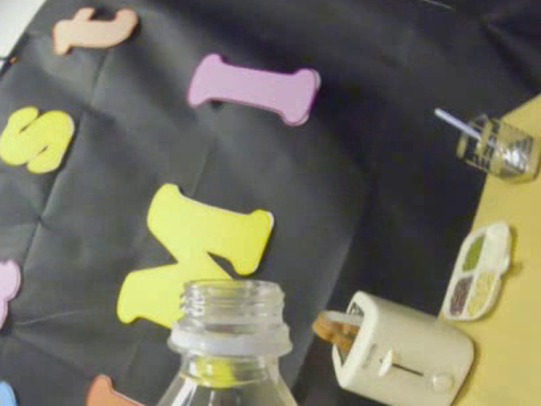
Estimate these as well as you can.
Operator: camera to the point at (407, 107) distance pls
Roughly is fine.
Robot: 86 centimeters
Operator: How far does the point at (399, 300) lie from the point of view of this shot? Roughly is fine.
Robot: 78 centimeters
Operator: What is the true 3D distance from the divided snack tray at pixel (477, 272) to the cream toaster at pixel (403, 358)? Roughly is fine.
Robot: 20 centimeters
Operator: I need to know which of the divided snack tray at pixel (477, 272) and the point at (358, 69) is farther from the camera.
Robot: the point at (358, 69)
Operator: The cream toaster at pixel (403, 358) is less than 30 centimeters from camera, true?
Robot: no
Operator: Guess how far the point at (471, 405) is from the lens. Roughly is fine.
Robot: 44 centimeters
